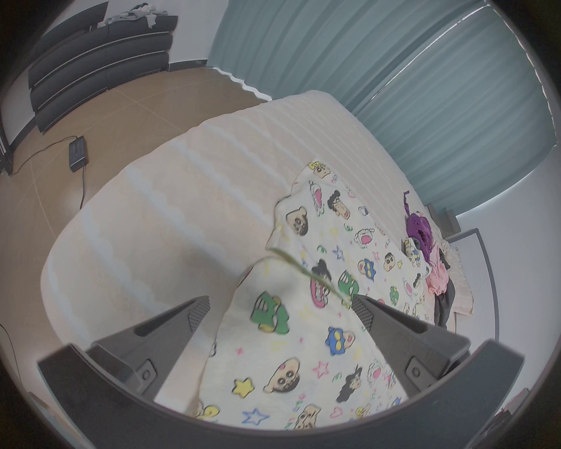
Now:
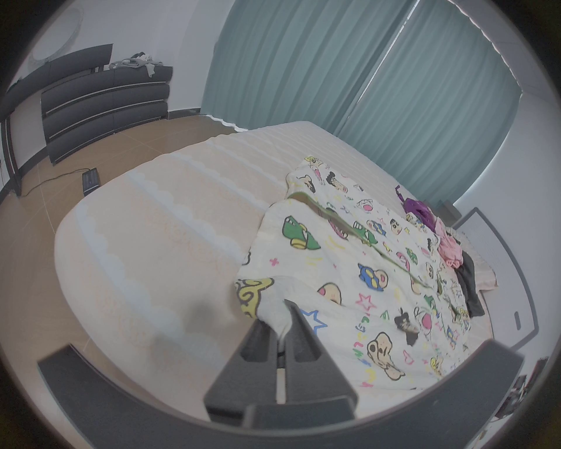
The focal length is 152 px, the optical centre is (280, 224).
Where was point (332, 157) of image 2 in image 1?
[343, 153]
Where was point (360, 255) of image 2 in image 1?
[334, 318]
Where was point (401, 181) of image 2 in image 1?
[412, 179]
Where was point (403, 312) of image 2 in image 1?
[358, 368]
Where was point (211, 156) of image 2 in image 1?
[179, 176]
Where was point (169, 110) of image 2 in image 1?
[170, 61]
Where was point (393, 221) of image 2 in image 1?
[388, 255]
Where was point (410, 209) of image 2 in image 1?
[412, 231]
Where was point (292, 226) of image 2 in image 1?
[261, 313]
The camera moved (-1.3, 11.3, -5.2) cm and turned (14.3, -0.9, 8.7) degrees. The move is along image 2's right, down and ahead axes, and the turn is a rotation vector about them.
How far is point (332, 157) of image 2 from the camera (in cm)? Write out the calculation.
In image 1: (343, 153)
Lens distortion: too large to triangulate
Depth ≈ 51.9 cm
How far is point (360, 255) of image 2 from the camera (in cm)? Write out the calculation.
In image 1: (334, 318)
Lens distortion: too large to triangulate
Depth ≈ 19.0 cm
